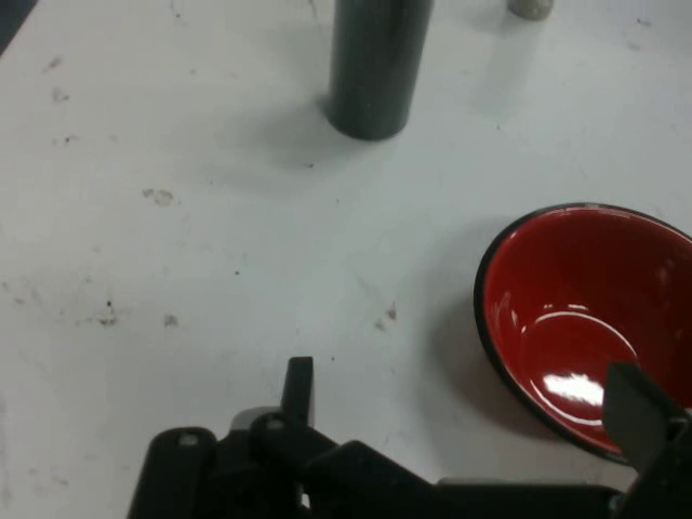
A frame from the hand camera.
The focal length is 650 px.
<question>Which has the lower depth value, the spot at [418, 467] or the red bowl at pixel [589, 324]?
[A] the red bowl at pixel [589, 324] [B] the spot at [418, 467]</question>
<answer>B</answer>
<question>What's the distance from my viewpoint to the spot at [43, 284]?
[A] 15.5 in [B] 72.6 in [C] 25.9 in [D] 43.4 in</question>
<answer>A</answer>
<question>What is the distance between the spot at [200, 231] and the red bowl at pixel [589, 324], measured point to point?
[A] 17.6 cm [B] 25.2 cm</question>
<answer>B</answer>
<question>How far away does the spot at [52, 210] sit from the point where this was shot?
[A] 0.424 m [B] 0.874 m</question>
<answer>A</answer>
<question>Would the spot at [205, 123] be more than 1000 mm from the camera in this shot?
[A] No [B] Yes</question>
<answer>A</answer>
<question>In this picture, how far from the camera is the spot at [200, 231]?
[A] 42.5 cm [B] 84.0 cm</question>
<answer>A</answer>
